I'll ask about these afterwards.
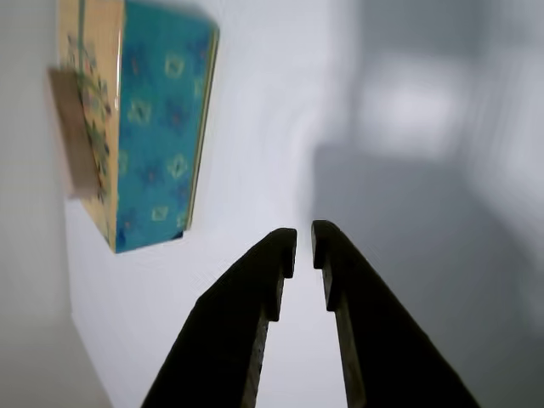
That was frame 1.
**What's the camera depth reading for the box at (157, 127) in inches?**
8.7 in

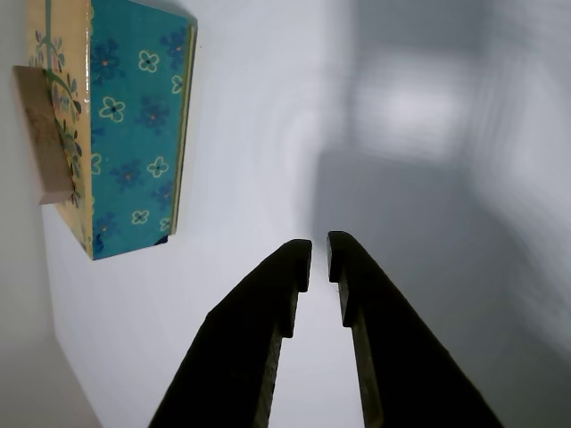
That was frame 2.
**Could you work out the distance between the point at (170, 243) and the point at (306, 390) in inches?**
4.7 in

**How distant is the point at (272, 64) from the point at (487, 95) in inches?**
3.7 in

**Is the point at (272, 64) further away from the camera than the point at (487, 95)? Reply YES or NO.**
YES

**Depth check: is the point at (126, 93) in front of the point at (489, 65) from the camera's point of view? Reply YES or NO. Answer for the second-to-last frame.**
NO

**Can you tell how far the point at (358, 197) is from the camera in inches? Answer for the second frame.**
7.1 in

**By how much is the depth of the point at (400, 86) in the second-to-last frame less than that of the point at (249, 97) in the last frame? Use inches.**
1.7 in

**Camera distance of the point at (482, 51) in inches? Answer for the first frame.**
5.5 in

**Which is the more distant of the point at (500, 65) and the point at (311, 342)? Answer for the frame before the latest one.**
the point at (311, 342)

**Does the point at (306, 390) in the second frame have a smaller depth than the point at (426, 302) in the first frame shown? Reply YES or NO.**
NO

